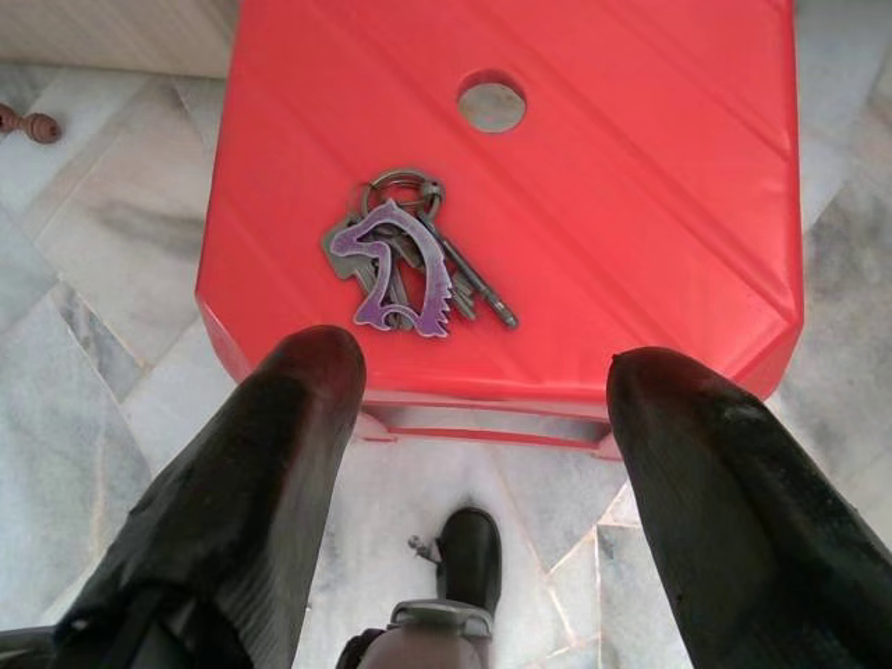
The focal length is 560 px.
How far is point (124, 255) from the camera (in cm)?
76.1
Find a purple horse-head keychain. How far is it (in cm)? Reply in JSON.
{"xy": [372, 312], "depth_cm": 23.6}
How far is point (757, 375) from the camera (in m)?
0.223
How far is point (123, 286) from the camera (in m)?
0.752
